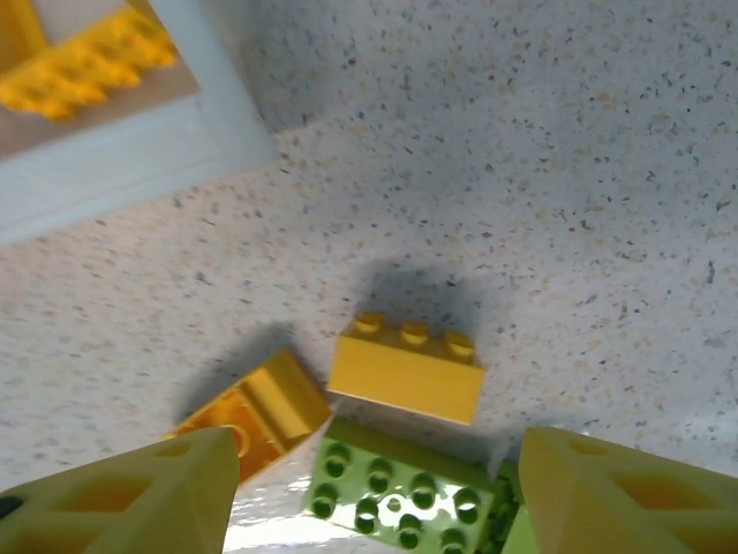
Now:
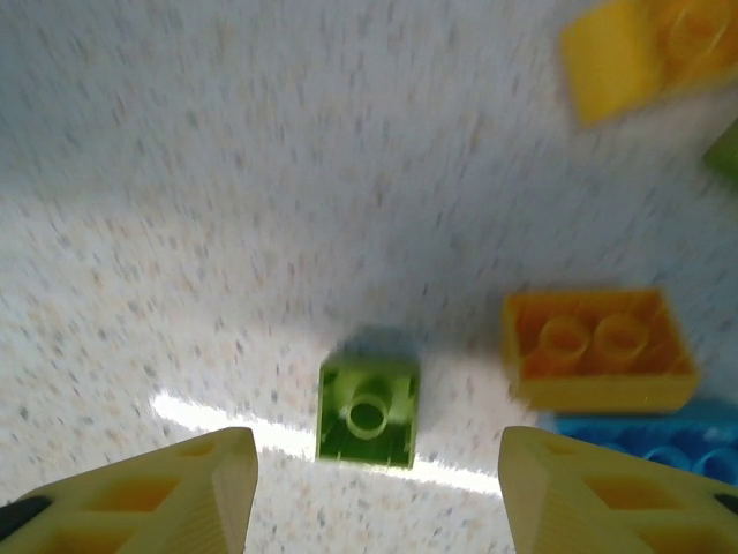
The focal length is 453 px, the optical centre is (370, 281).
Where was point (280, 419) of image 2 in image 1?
out of view
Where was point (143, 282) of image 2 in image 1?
out of view
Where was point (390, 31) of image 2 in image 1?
[59, 455]
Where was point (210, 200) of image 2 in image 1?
out of view
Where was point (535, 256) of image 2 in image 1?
out of view
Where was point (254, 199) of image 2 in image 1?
out of view
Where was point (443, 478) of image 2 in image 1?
out of view
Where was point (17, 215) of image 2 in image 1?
out of view
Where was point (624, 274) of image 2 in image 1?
out of view
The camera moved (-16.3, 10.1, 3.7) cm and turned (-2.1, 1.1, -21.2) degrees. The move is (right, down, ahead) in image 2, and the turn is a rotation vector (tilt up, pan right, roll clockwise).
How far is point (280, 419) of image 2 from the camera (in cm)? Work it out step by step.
Same point in image 1: out of view, so can't triangulate
Depth ≈ 17.0 cm
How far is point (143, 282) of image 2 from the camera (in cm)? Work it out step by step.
Same point in image 1: out of view, so can't triangulate
Depth ≈ 17.3 cm
